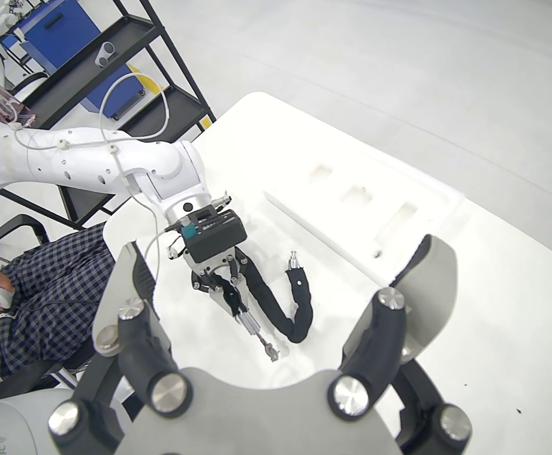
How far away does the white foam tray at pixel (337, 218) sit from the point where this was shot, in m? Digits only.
0.444

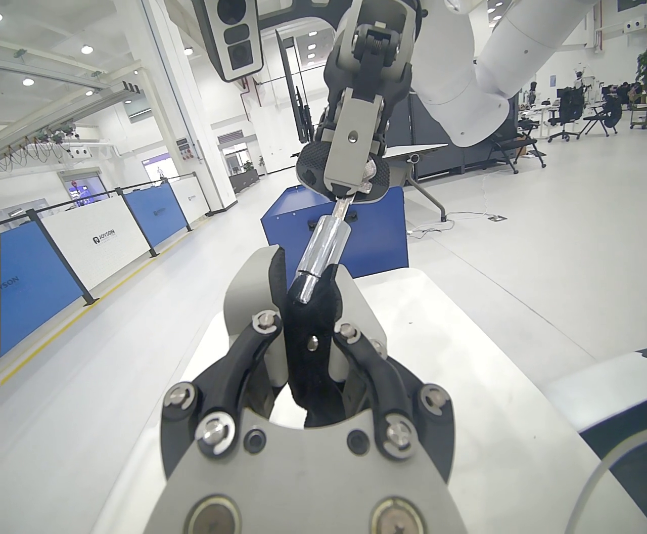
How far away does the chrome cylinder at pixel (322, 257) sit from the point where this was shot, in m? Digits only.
0.126

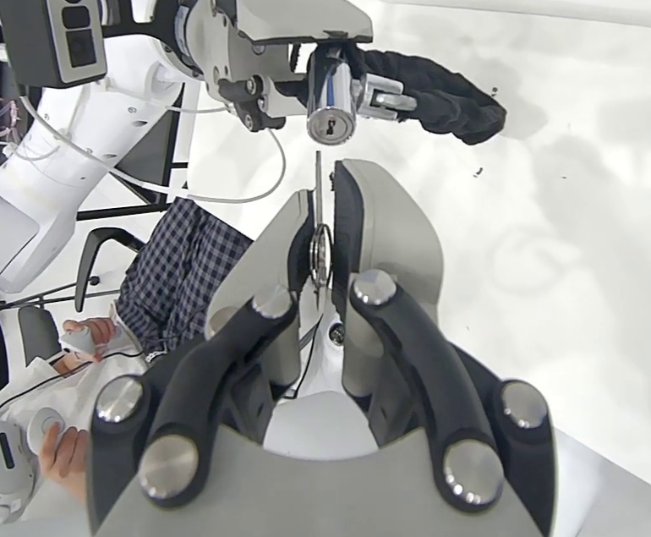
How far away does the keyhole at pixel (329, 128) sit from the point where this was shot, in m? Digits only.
0.143

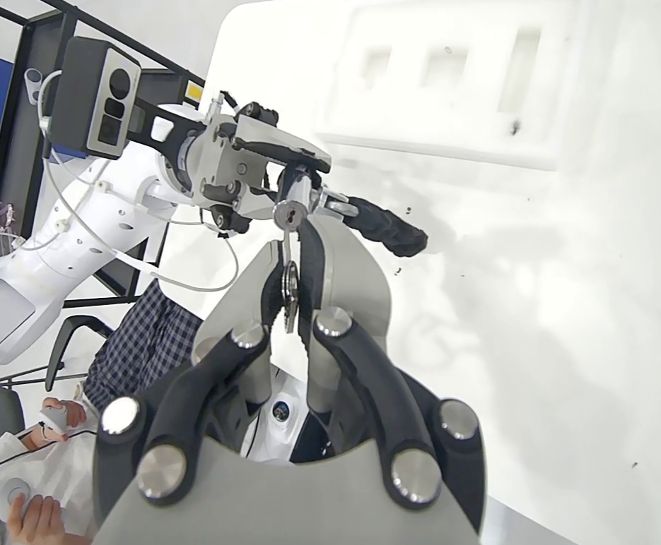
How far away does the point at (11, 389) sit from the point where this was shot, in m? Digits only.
1.731

